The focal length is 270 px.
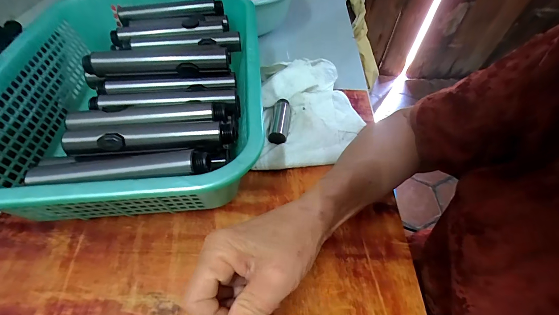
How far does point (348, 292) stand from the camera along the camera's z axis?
268 millimetres

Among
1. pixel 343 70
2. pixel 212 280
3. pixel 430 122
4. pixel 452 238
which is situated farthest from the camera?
pixel 343 70

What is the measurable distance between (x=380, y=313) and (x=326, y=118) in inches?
9.98

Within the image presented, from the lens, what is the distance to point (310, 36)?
877mm

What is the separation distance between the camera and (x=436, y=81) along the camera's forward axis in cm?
174.3

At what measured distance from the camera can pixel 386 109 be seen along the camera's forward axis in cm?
160.6

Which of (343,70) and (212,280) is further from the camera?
(343,70)

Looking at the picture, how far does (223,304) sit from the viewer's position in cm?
19.5

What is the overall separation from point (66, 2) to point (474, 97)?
53.7 centimetres

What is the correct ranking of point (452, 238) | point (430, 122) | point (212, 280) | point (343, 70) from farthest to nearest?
point (343, 70) → point (430, 122) → point (452, 238) → point (212, 280)

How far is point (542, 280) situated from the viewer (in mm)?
178

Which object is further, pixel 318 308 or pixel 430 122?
pixel 430 122

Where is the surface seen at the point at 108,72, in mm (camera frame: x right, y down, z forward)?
(-182, -91, 289)

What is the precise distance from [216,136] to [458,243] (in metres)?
0.221

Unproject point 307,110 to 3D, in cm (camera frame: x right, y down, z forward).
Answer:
(4.0, -6.7, 38.9)

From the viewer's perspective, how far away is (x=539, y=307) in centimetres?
18.0

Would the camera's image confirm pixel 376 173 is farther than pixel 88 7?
No

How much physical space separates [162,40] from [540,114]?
1.302ft

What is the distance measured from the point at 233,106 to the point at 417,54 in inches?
70.28

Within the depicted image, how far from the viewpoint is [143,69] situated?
292 millimetres

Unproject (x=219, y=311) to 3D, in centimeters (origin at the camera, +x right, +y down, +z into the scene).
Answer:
(-4.0, 10.1, 17.8)

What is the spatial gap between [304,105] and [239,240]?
0.883 ft

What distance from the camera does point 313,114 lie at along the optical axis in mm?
391
